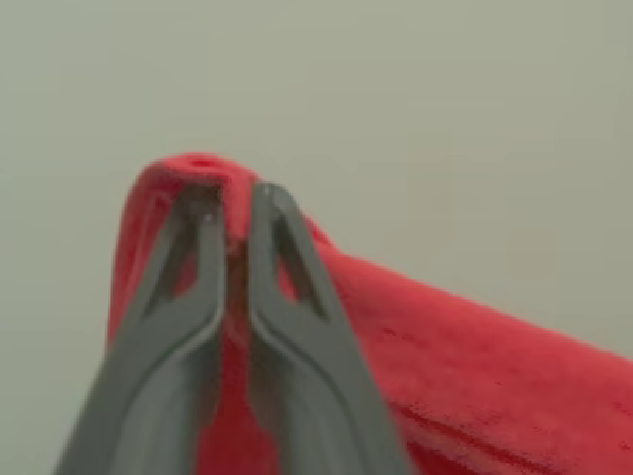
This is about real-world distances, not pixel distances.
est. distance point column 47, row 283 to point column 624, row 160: 37.3 cm
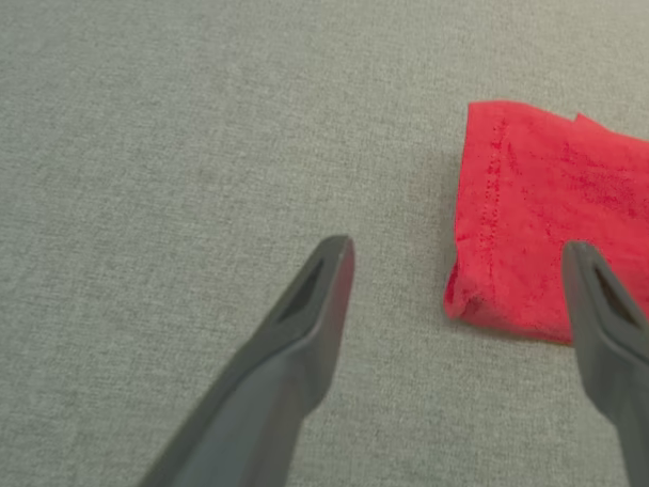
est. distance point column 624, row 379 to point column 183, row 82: 25.4 cm
